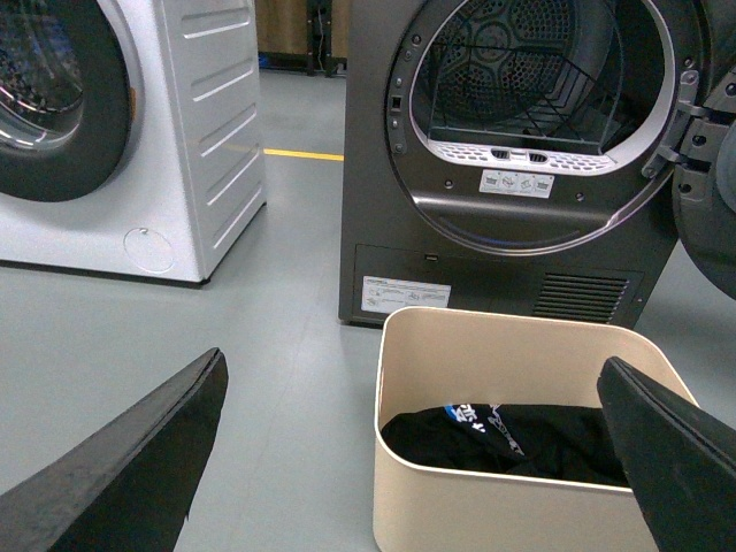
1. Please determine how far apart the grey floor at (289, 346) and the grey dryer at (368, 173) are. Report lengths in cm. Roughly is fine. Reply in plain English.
About 40 cm, straight-line.
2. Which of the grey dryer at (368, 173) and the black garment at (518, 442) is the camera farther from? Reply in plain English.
That's the grey dryer.
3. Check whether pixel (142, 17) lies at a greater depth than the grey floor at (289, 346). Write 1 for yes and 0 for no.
0
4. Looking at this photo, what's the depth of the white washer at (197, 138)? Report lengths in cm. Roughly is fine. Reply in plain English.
It's 96 cm away.
